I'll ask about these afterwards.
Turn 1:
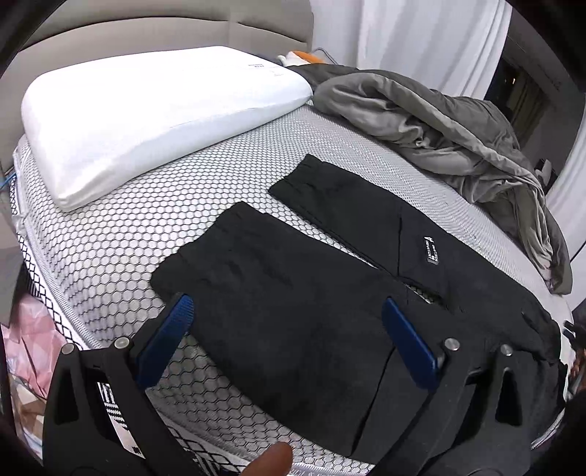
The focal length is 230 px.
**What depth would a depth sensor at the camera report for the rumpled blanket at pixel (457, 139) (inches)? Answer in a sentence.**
Measured from the camera, the rumpled blanket at pixel (457, 139) is 22in away.

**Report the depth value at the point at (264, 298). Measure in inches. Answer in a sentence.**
Relative to the camera, the point at (264, 298) sits at a depth of 9in.

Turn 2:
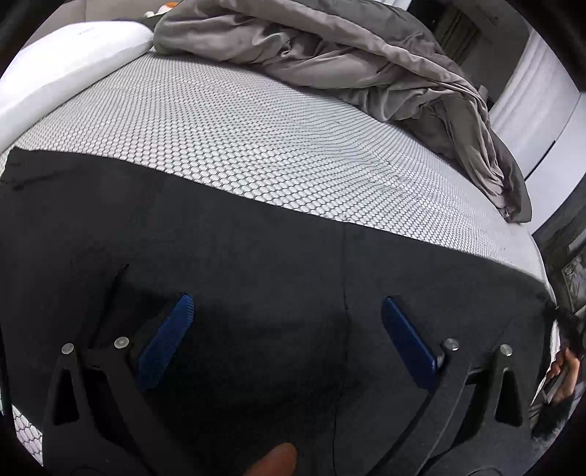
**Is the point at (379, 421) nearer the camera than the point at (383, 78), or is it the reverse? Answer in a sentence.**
Of the two, the point at (379, 421) and the point at (383, 78), the one nearest the camera is the point at (379, 421).

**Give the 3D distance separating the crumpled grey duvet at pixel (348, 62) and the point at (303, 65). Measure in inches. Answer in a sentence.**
Measured in 3D, the distance from the crumpled grey duvet at pixel (348, 62) to the point at (303, 65) is 4in.

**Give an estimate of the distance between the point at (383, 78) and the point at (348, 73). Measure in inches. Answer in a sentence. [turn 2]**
The straight-line distance between the point at (383, 78) and the point at (348, 73) is 3in.

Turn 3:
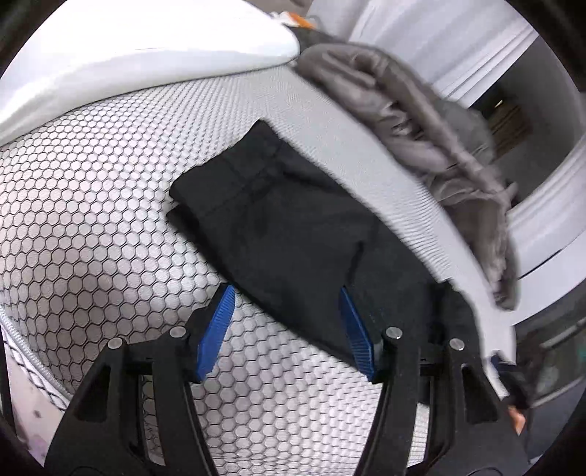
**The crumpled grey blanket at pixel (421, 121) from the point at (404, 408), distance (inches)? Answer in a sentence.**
Measured point to point, the crumpled grey blanket at pixel (421, 121) and the point at (404, 408) are 29in apart.

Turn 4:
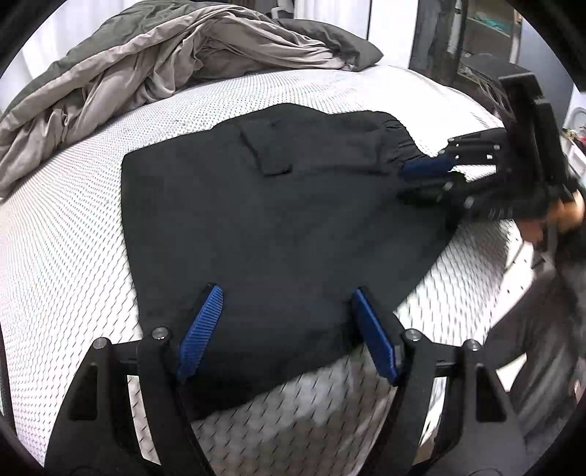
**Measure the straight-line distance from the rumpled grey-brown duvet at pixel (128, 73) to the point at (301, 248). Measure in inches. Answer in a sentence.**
The rumpled grey-brown duvet at pixel (128, 73) and the point at (301, 248) sit about 25in from each other.

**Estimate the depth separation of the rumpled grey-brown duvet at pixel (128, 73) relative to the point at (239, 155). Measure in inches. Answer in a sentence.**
The distance from the camera to the rumpled grey-brown duvet at pixel (128, 73) exceeds that to the point at (239, 155) by 5in.

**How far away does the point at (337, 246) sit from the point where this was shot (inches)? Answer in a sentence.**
The z-distance from the camera to the point at (337, 246) is 7in.

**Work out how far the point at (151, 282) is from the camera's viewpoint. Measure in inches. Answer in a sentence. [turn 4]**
From the lens, the point at (151, 282) is about 6in away.

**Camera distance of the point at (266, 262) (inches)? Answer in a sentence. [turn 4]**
The range from the camera to the point at (266, 262) is 6in.

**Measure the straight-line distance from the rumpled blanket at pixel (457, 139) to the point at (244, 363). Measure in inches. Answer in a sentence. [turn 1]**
The straight-line distance between the rumpled blanket at pixel (457, 139) and the point at (244, 363) is 33in.

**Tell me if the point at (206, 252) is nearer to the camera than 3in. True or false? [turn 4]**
False

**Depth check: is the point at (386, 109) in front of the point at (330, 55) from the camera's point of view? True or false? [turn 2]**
False

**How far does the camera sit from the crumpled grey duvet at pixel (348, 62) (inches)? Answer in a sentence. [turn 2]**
The camera sees the crumpled grey duvet at pixel (348, 62) at a depth of 16in.

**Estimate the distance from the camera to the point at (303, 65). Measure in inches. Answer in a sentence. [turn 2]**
Relative to the camera, the point at (303, 65) sits at a depth of 16in.

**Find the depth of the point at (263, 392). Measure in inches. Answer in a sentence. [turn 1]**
The z-distance from the camera to the point at (263, 392) is 7in.

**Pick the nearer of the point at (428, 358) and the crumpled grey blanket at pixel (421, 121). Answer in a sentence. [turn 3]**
Of the crumpled grey blanket at pixel (421, 121) and the point at (428, 358), the one nearer the lens is the point at (428, 358).

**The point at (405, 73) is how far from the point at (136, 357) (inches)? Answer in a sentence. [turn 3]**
The point at (136, 357) and the point at (405, 73) sit about 30in from each other.

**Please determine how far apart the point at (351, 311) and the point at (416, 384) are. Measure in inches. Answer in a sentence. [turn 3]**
The real-world distance between the point at (351, 311) and the point at (416, 384) is approximately 2in.

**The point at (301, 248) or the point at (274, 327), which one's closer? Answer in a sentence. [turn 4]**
Comparing the point at (274, 327) and the point at (301, 248), the smaller distance from the camera belongs to the point at (274, 327).

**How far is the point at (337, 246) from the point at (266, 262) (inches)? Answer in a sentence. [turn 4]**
The distance from the point at (337, 246) to the point at (266, 262) is 2in.

